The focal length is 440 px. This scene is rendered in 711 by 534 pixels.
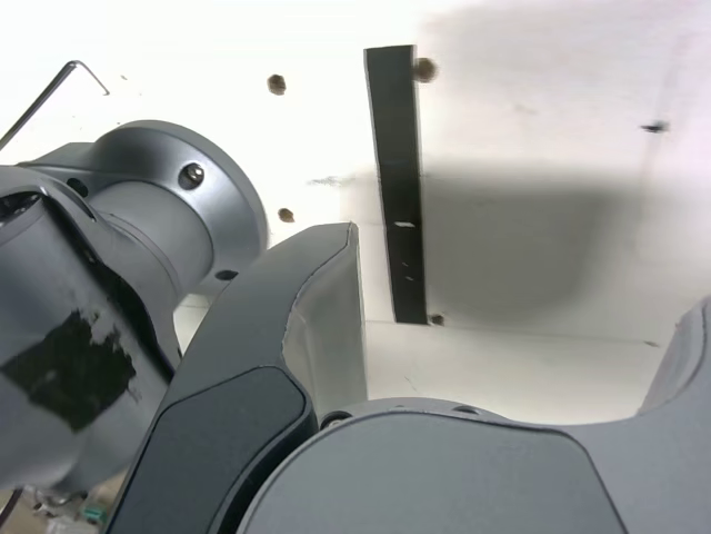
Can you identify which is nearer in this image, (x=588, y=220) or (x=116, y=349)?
(x=116, y=349)

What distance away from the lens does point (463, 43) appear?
6.42 inches

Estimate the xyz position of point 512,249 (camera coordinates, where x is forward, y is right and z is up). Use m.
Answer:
(0.212, 0.079, 0.009)

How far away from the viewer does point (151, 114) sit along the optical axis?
21.2 centimetres

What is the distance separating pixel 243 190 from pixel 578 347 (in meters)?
0.20

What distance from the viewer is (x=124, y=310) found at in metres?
0.17

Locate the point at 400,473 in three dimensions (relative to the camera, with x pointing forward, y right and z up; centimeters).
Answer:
(5.4, 0.6, -2.6)

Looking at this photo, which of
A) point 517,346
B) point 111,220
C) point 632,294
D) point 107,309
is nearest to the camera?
point 107,309

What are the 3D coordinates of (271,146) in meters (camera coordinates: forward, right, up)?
(0.208, -0.039, 0.058)

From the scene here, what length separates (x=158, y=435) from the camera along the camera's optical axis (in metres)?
0.07

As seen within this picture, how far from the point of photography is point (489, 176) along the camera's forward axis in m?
0.19

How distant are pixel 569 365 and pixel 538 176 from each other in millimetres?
123

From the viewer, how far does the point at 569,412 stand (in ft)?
0.89

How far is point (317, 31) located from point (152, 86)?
0.283 feet

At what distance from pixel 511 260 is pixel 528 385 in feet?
0.32

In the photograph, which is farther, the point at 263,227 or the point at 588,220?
the point at 263,227

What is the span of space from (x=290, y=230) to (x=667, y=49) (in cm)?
17.6

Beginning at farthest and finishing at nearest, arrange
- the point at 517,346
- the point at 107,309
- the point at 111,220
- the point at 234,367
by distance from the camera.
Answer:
the point at 517,346 → the point at 111,220 → the point at 107,309 → the point at 234,367

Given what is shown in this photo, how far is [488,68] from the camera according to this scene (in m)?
0.17

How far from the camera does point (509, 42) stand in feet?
0.52

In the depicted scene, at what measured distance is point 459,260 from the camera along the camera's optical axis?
0.731 ft

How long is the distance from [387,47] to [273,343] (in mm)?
139
